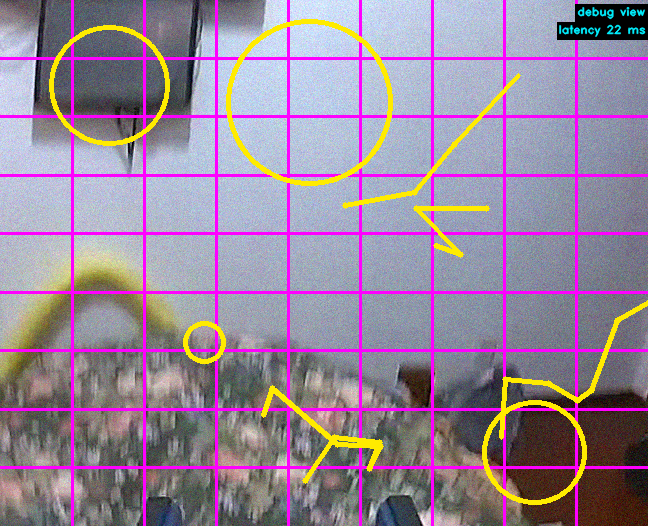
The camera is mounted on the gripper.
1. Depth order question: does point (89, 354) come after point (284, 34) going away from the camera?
Nope.
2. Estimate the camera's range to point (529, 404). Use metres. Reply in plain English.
2.14 m from the camera.
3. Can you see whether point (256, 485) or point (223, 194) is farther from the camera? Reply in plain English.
Probably point (223, 194).
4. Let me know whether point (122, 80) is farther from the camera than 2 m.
Nope.
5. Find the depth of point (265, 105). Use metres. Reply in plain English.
Point (265, 105) sits about 1.56 m away.
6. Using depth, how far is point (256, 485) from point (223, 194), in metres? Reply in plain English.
About 1.10 m apart.
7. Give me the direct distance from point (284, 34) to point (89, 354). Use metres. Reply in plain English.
About 1.07 m.
